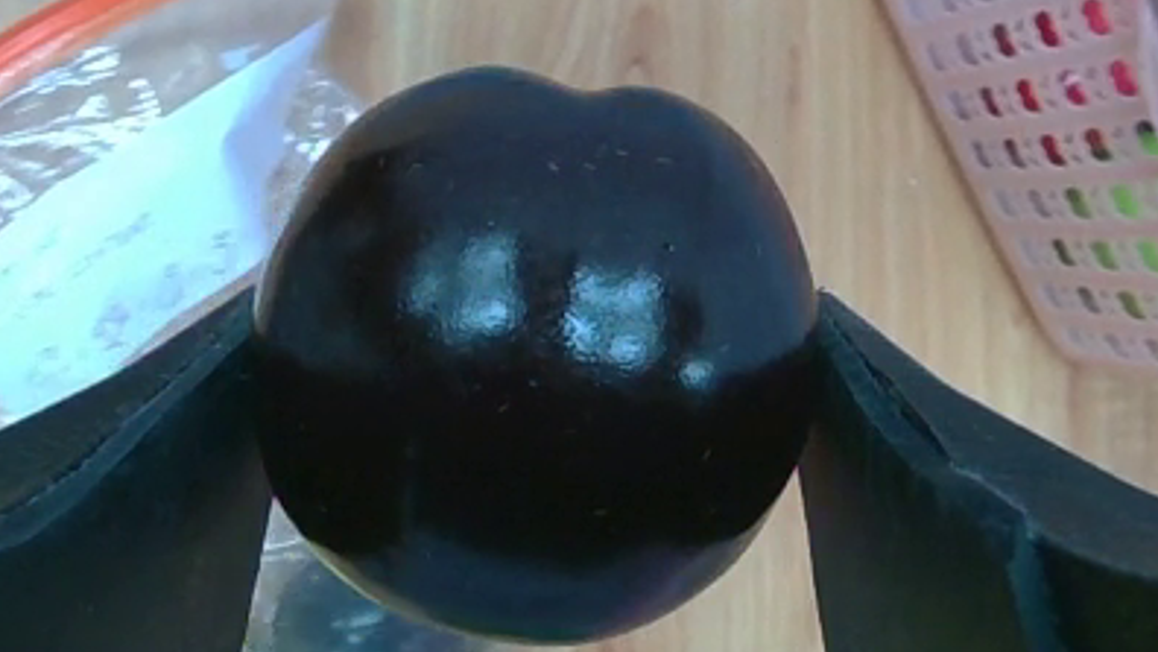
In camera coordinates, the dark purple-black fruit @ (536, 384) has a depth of 11 cm.
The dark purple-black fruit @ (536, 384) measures 6 cm across.
